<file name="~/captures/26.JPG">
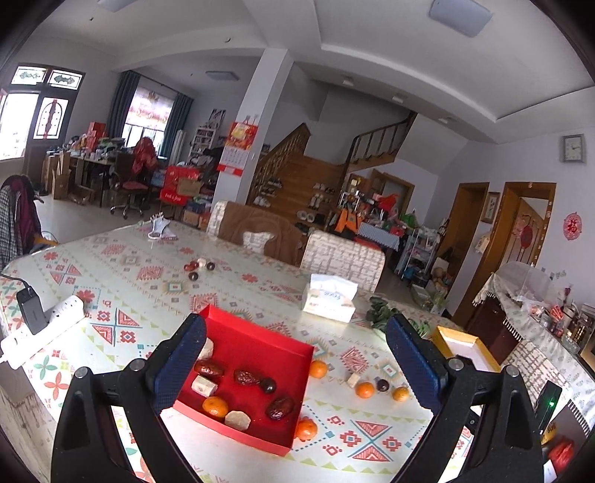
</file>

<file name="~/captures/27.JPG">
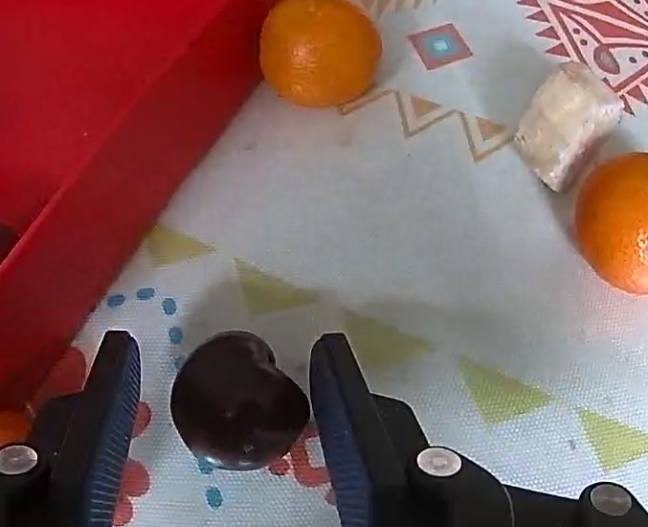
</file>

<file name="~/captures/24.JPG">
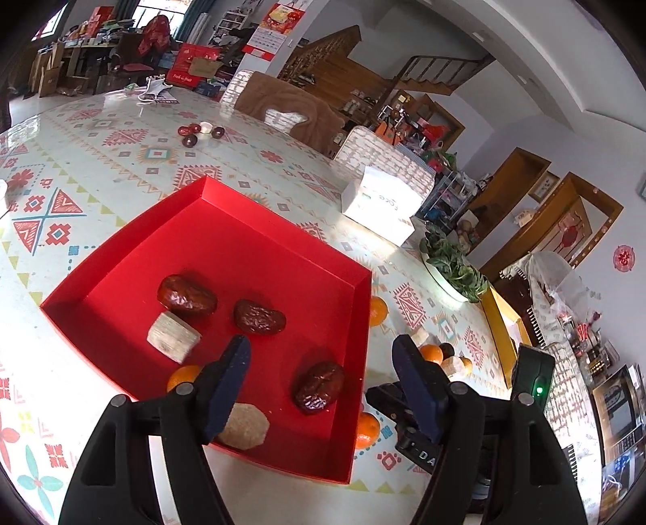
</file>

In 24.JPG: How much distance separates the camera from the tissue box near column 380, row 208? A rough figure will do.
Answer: 0.4 m or so.
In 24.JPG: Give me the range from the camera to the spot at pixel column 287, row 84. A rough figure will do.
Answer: I'd estimate 0.7 m.
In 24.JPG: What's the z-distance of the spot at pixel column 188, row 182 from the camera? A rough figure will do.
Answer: Around 0.3 m.
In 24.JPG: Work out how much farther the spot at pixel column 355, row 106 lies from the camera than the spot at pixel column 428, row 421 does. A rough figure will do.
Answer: It's 2.8 m deeper.
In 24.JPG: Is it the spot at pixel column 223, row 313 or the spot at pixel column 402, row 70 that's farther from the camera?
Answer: My answer is the spot at pixel column 402, row 70.
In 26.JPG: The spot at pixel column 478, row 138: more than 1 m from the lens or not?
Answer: yes
